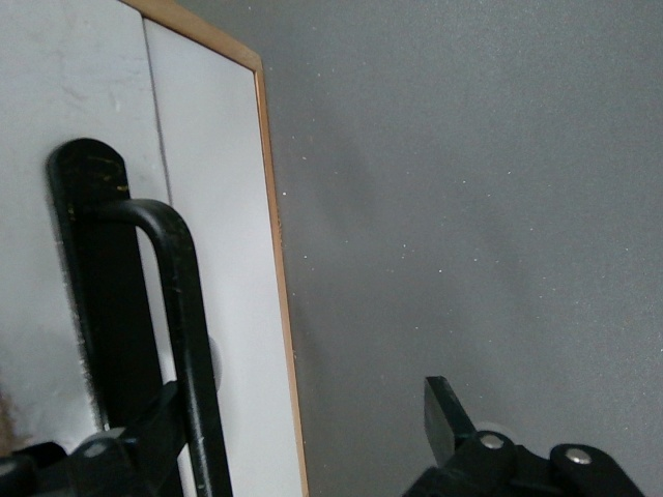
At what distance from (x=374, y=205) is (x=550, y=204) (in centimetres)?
10.9

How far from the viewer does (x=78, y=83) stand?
13.3 cm

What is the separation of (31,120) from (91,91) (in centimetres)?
2.8

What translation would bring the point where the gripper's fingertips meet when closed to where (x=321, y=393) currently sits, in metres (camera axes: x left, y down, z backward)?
(0.000, 0.047, -0.147)

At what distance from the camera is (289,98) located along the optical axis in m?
0.27

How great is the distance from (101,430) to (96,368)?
0.02 meters

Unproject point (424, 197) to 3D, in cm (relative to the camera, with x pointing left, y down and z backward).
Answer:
(-5.8, -3.6, -26.3)

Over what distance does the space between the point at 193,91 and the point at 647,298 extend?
28.3 cm

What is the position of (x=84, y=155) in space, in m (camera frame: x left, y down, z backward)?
(0.083, -0.032, -0.132)

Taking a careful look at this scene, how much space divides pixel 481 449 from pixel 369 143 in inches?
8.05

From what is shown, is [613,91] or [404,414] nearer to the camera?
[613,91]

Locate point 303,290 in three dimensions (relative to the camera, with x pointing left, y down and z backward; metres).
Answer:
(0.023, 0.028, -0.297)

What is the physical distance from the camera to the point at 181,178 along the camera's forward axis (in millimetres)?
183

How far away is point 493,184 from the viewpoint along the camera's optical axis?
250 millimetres

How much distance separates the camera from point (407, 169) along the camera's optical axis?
0.26 metres

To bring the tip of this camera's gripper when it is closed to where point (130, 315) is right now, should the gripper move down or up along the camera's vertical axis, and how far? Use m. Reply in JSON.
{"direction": "up", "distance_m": 0.039}

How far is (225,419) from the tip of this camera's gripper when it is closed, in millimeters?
73

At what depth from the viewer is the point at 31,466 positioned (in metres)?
0.10

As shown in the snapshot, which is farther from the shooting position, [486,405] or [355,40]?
[486,405]

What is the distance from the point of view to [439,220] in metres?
0.26

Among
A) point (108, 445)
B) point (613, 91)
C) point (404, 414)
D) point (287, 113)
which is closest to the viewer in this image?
point (108, 445)

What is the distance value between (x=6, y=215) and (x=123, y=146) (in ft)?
0.18

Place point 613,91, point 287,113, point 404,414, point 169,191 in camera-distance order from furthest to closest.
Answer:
point 404,414, point 287,113, point 613,91, point 169,191

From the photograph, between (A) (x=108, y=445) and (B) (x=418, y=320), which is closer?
(A) (x=108, y=445)

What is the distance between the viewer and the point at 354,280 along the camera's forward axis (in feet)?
0.94

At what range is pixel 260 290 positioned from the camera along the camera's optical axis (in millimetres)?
261

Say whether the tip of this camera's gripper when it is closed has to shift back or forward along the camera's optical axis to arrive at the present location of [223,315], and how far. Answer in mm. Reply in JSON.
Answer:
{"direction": "forward", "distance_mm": 48}
